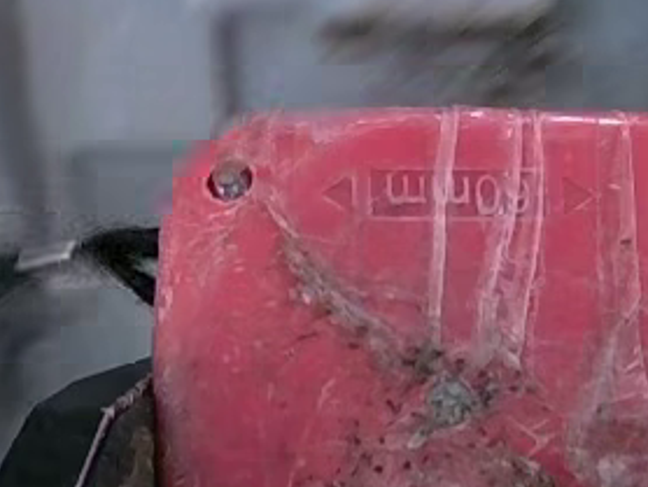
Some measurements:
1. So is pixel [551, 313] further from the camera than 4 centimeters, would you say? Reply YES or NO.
YES
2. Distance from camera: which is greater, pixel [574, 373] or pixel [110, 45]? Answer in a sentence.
Depth comparison of pixel [574, 373] and pixel [110, 45]: the farther is pixel [110, 45].
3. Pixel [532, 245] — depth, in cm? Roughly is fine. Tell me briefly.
The picture puts pixel [532, 245] at a depth of 9 centimeters.
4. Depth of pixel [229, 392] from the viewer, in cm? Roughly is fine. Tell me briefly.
Pixel [229, 392] is at a depth of 8 centimeters.
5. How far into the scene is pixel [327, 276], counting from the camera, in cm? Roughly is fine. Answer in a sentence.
From the viewpoint of this photo, pixel [327, 276] is 8 centimeters away.
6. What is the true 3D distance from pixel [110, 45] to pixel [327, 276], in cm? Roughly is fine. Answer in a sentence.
Taking depth into account, pixel [110, 45] and pixel [327, 276] are 7 centimeters apart.
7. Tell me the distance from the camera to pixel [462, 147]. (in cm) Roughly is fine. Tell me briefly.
From the lens, pixel [462, 147] is about 9 centimeters away.
